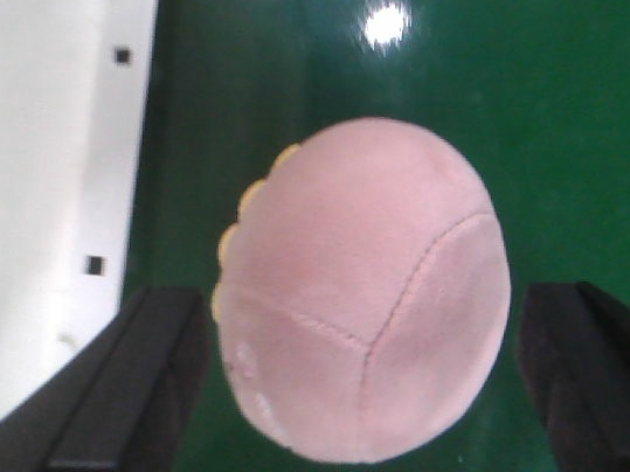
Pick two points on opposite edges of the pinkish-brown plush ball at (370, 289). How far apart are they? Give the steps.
Real size ~ 7.3 cm
Opposite edges: (217, 310), (507, 271)
Size in the image = sqrt((507 - 217)**2 + (310 - 271)**2) = 293 px
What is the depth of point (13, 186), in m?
0.185
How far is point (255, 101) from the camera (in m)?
0.215
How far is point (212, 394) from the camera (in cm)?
20.4
